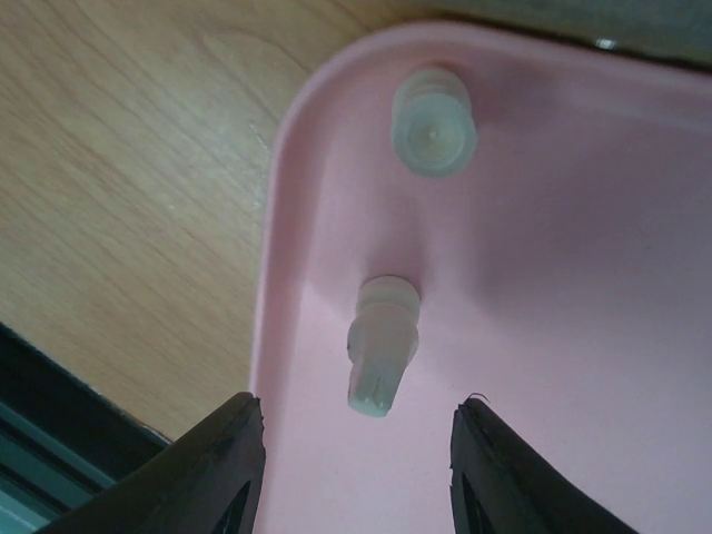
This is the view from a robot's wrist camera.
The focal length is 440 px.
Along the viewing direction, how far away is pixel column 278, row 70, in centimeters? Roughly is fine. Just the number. 10
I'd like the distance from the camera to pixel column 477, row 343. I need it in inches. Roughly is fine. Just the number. 5
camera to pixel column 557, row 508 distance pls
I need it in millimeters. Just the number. 54
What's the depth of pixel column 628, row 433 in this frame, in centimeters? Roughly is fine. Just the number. 13
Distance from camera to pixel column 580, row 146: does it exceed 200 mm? no
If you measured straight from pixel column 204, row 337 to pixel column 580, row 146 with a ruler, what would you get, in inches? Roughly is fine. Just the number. 5
